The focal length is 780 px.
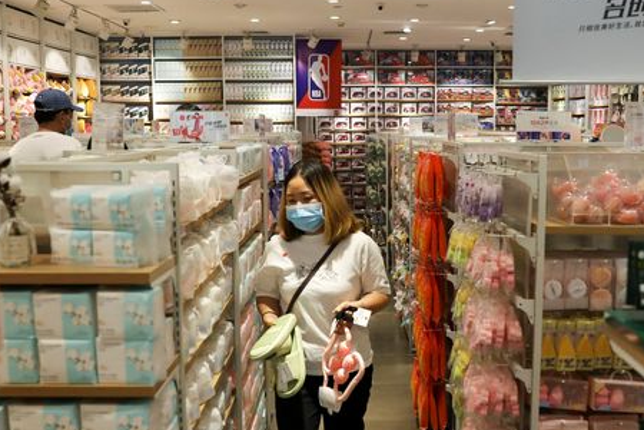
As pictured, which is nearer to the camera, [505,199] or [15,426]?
[15,426]

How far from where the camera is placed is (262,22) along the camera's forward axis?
44.2 ft

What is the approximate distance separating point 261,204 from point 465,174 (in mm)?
2035

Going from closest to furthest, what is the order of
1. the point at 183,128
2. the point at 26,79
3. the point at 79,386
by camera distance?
the point at 79,386 < the point at 183,128 < the point at 26,79

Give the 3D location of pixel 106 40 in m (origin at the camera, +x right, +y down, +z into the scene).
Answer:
(-4.10, -3.33, 15.32)

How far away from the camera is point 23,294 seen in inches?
90.1

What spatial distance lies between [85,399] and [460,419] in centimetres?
183

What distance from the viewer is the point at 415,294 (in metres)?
5.44

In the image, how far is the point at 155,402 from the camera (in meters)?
2.34

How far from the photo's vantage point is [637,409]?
9.65 feet

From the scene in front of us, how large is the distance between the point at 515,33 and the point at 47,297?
1663mm

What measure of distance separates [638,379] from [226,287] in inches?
74.5

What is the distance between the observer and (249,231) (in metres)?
4.81

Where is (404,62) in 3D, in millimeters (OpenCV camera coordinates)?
(1825, -3358, 17083)

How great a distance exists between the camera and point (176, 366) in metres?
2.66

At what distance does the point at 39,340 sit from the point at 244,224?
225 centimetres

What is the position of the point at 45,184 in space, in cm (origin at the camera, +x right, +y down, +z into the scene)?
(-88, -10, 257)

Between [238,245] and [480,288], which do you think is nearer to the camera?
[480,288]

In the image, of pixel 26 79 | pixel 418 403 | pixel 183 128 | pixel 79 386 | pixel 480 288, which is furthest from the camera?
pixel 26 79

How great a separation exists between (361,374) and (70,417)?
1.36 metres

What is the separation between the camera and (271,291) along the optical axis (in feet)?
11.5

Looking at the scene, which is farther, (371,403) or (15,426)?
(371,403)

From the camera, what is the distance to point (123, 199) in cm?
227
